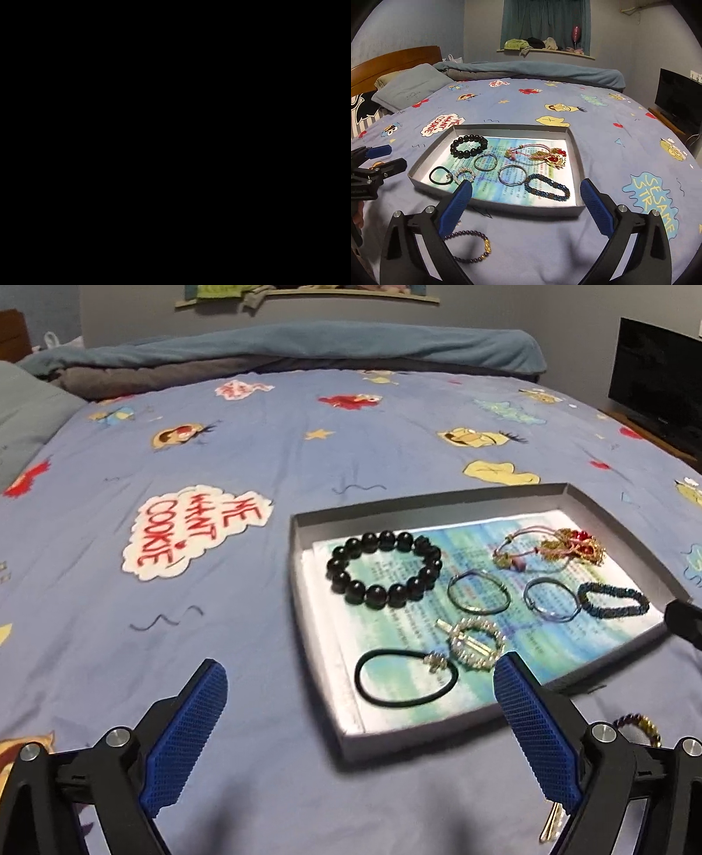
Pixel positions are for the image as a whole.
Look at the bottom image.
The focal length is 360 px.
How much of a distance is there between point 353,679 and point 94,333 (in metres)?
2.495

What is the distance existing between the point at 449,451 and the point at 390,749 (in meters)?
0.417

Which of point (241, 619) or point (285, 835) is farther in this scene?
point (241, 619)

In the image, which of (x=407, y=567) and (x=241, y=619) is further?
(x=407, y=567)

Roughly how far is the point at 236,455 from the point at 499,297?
8.000ft

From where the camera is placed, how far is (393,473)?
1.345ft

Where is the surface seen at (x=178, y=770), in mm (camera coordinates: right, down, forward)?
(-45, 51, 74)

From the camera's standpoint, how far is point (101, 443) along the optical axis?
1.699 ft

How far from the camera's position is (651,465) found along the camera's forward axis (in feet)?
1.637

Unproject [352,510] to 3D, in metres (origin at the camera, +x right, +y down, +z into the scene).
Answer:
(0.001, -0.049, 0.294)

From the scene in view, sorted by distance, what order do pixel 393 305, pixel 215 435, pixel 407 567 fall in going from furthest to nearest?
pixel 393 305 → pixel 215 435 → pixel 407 567

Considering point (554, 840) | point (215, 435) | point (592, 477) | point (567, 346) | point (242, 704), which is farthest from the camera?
point (567, 346)

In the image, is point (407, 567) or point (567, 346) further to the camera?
point (567, 346)

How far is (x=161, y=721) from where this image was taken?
0.077 meters

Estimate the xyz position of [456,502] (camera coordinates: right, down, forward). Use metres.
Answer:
(0.096, -0.061, 0.314)

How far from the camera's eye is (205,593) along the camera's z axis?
259mm

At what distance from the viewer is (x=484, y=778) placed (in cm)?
15.3

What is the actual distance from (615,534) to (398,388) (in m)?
0.661

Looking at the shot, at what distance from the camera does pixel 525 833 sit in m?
0.125

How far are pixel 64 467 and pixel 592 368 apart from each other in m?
2.218

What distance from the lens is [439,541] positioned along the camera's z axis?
307 millimetres

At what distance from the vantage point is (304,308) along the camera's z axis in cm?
171.6

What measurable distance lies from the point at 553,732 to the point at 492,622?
6.77 inches
